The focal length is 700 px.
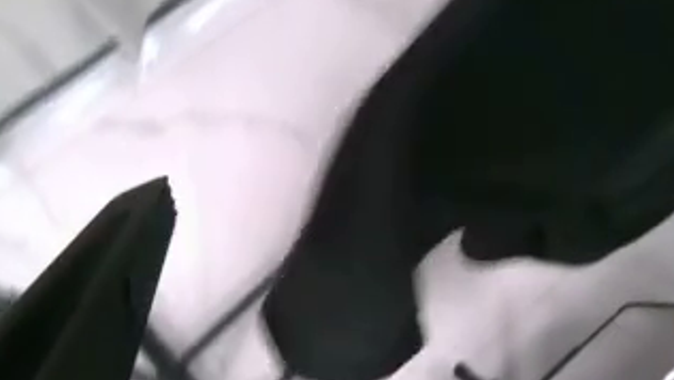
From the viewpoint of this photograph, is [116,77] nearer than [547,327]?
No

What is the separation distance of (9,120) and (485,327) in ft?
3.148

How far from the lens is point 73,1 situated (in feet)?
4.237

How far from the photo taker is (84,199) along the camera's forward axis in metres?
1.285

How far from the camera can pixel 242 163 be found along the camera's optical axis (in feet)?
4.164

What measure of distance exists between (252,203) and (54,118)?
1.462 ft

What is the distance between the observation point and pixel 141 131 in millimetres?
1331

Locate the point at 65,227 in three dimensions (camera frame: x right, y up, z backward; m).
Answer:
(-0.481, -0.068, -1.268)

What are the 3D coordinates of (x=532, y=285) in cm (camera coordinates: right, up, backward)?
(31.5, -15.3, -109.5)

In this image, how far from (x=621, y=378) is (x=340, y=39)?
32.68 inches

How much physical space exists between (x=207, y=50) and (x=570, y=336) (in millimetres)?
861

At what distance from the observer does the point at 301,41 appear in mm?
1366

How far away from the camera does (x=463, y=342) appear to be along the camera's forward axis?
1.071 meters

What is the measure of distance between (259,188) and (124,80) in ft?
1.230

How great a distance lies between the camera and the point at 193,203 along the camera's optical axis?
1.248m

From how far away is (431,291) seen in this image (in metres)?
1.110

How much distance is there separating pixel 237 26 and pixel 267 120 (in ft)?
0.760

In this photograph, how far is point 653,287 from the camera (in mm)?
1065

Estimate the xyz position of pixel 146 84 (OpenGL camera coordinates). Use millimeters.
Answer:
(-365, 202, -1376)
